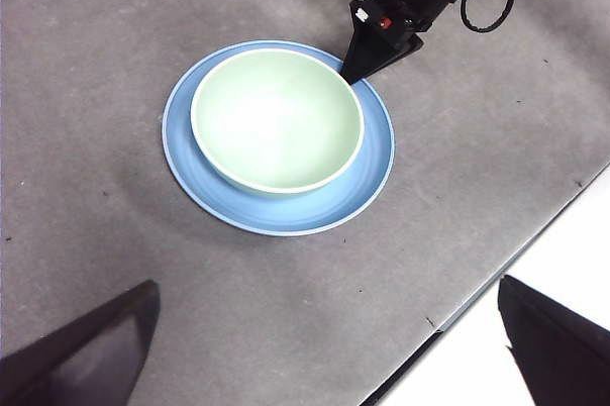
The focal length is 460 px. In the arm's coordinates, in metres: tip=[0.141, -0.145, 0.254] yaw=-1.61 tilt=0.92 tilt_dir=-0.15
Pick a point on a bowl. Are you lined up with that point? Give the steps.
Bowl: at (278, 118)
Spot straight below the gripper: (286, 399)
Gap right in the image ≈ -0.021 m
Gap up in the image ≈ 0.233 m
Image right, in the arm's axes = (cos(yaw), sin(yaw)) = (cos(-1.61), sin(-1.61)) = (-0.039, -0.999)
Image up, in the arm's axes = (-sin(yaw), cos(yaw)) = (0.999, -0.039)
Move = gap right × image right + gap up × image up = -0.021 × (-0.039, -0.999) + 0.233 × (0.999, -0.039) = (0.234, 0.012) m
Goal = tip + move = (0.141, -0.145) + (0.234, 0.012) = (0.375, -0.133) m
Distance to move = √(0.234² + 0.012²) = 0.234 m
Lined up (within 0.02 m)? 0.234 ≥ 0.02, so no
